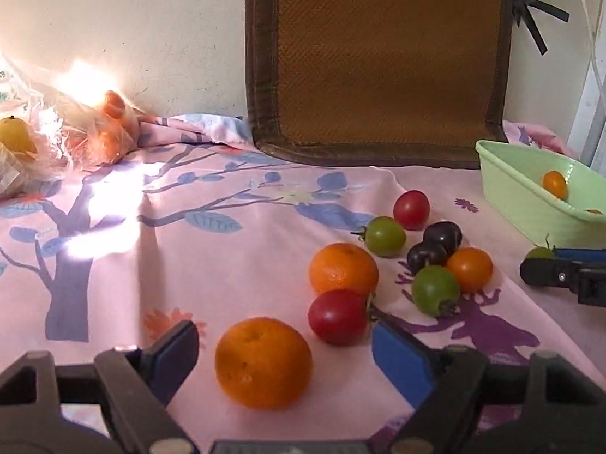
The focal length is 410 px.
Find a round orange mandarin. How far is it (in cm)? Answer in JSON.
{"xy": [264, 362], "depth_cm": 15.0}
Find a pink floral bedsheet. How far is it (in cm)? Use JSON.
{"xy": [8, 296], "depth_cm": 18.7}
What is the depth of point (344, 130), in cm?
48.9
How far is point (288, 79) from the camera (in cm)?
45.1
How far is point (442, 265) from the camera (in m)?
0.247
